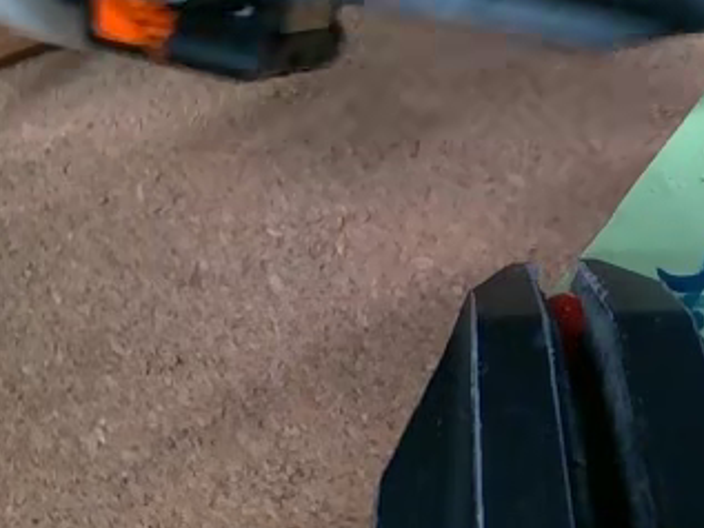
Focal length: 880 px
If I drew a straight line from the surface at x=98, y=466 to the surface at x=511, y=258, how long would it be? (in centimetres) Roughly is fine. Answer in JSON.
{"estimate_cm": 9}
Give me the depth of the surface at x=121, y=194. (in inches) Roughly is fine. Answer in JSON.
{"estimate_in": 8}
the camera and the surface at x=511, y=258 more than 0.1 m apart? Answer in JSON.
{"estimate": true}
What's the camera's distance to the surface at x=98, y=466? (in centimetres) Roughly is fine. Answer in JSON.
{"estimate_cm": 17}
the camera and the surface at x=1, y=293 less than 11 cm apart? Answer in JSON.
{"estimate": false}
